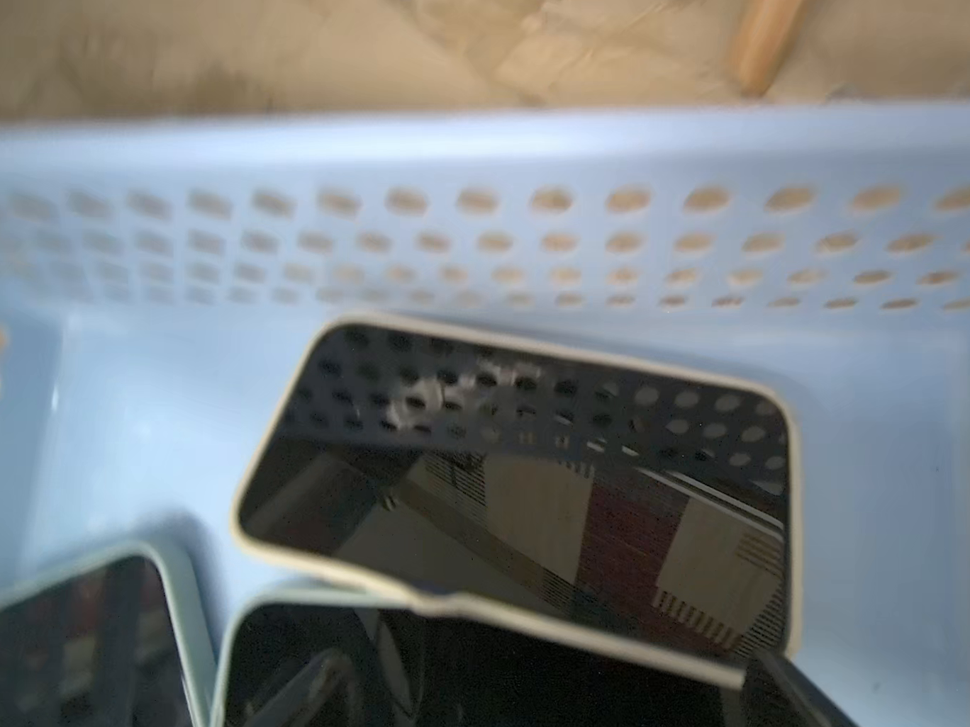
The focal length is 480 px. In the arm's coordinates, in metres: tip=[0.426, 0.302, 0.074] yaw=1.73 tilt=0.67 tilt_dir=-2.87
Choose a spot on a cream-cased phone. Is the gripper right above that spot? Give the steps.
Cream-cased phone: at (527, 483)
Going straight down, the gripper lands at: (563, 649)
Gap right in the image: about -0.011 m
Gap up in the image: about 0.039 m
Image right, in the arm's axes = (cos(yaw), sin(yaw)) = (cos(1.73), sin(1.73)) = (-0.159, 0.987)
Image up, in the arm's axes = (-sin(yaw), cos(yaw)) = (-0.987, -0.159)
Move = gap right * image right + gap up * image up = -0.011 * (-0.159, 0.987) + 0.039 * (-0.987, -0.159) = (-0.037, -0.017) m
New position = tip + move = (0.426, 0.302) + (-0.037, -0.017) = (0.389, 0.285) m
Distance to move = sqrt((-0.037)^2 + (-0.017)^2) = 0.041 m
Lined up (within 0.02 m)? 0.041 >= 0.02, so no
